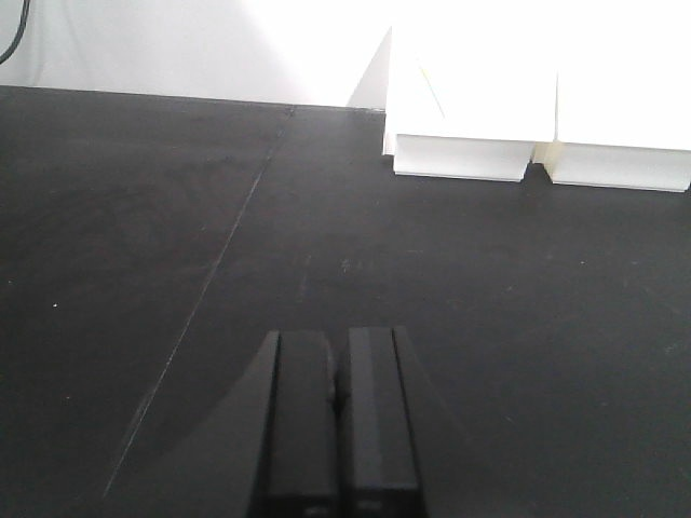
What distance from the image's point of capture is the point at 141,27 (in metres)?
0.70

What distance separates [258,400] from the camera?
86mm

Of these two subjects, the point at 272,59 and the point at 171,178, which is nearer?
the point at 171,178

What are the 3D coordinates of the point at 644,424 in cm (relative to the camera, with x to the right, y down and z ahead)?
(16.7, 10.3, 29.2)

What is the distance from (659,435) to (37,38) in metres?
0.81

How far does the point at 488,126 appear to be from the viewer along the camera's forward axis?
498 millimetres

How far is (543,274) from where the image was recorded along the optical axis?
0.41 meters

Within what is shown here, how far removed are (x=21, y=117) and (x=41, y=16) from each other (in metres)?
0.16

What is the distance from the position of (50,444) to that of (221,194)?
0.27 meters

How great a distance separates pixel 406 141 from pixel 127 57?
428 millimetres

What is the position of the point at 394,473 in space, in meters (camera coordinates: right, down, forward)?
(0.008, 0.033, 0.074)

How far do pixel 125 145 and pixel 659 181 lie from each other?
1.794 feet

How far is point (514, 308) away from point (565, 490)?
0.444 ft

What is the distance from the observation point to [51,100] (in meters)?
0.69

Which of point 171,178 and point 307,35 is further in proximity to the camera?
point 307,35

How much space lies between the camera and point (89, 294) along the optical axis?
37.1 centimetres

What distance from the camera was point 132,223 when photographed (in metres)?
0.45

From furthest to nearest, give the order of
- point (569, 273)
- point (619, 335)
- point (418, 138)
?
point (418, 138) → point (569, 273) → point (619, 335)

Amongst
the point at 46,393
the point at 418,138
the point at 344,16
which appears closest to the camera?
the point at 46,393

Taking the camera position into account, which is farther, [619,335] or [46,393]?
[619,335]

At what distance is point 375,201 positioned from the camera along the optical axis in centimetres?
49.6

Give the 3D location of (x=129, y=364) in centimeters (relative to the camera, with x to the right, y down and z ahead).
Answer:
(-12.1, 7.7, 31.7)

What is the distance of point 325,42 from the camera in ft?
2.26
